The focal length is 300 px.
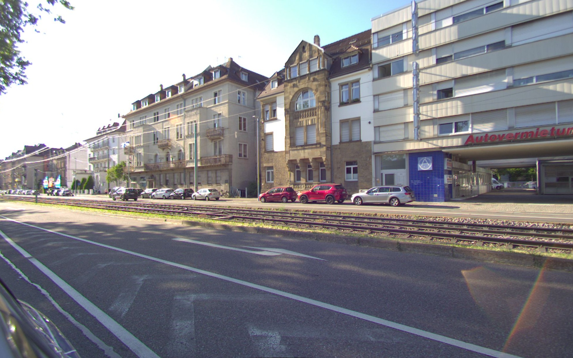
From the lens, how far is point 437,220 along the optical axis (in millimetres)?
12784

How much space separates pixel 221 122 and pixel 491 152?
101 feet

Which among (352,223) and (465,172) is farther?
(465,172)

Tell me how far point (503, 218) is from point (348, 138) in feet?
55.2

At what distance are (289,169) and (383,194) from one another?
12601 mm

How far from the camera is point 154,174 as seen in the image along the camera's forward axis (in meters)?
52.7

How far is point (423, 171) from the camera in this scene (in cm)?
2416

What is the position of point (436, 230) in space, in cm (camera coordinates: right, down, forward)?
(556, 182, 1071)

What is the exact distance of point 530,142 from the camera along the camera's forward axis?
19603 mm

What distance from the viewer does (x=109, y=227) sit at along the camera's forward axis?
11903mm

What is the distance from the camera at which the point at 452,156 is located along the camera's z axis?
2510 centimetres

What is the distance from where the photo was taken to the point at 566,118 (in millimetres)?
18805

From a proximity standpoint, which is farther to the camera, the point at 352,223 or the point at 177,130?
the point at 177,130

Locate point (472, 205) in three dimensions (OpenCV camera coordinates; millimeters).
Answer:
(12951, 1855, 20279)

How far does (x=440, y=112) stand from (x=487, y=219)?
520 inches

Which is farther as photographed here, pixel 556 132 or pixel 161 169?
pixel 161 169

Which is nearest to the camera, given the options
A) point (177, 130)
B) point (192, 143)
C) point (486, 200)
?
point (486, 200)

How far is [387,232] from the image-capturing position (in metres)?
10.2

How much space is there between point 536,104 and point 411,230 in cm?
1634

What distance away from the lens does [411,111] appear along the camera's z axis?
80.8ft

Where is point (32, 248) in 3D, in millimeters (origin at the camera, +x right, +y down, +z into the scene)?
(-6758, 1848, 8061)

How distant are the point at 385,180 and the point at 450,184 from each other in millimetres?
5152

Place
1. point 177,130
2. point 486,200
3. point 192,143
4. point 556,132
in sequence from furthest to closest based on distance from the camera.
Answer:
point 177,130 → point 192,143 → point 486,200 → point 556,132
